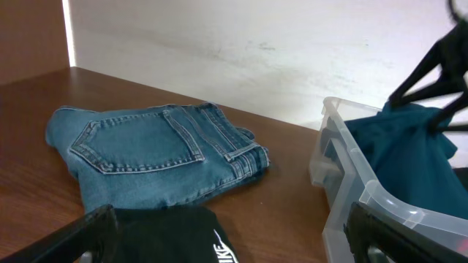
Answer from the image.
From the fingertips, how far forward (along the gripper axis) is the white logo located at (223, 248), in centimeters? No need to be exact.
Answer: 9 centimeters
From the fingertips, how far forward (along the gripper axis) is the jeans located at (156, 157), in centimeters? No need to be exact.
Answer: 19 centimeters
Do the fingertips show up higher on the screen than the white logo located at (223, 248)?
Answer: yes
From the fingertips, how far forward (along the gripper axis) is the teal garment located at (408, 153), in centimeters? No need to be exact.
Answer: 18 centimeters
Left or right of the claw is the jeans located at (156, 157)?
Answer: left
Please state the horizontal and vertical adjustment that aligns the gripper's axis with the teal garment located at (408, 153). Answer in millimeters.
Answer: 214 millimeters right / 80 millimeters down
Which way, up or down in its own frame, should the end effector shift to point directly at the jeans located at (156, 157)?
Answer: down
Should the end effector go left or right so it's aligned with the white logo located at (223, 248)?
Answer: left
